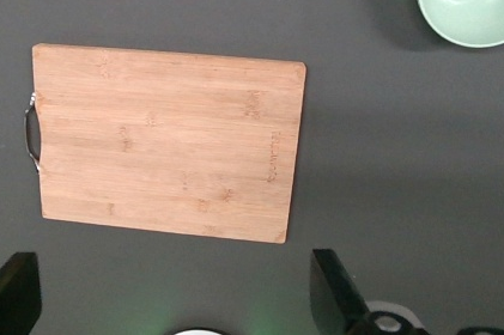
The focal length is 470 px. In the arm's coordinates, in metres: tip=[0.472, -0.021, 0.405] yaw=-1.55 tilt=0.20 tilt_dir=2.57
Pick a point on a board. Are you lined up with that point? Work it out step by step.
Board: pixel (167, 142)
Going straight down, the gripper lands at: (235, 72)
Gap right in the image ≈ -0.086 m
Gap up in the image ≈ -0.089 m
Image right, in the arm's axes = (cos(yaw), sin(yaw)) = (cos(-1.55), sin(-1.55)) = (0.021, -1.000)
Image up, in the arm's axes = (-sin(yaw), cos(yaw)) = (1.000, 0.021)
Move = gap right × image right + gap up × image up = -0.086 × (0.021, -1.000) + (-0.089) × (1.000, 0.021) = (-0.091, 0.084) m
Goal = tip + move = (0.472, -0.021) + (-0.091, 0.084) = (0.381, 0.063) m
Length of the move = √((-0.091)² + 0.084²) = 0.124 m
Lined up (within 0.02 m)? 0.124 ≥ 0.02, so no
